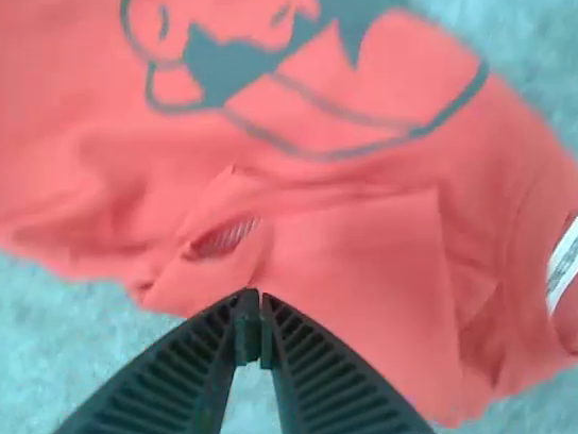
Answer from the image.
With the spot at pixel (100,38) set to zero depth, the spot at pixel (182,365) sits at -6.5 centimeters.
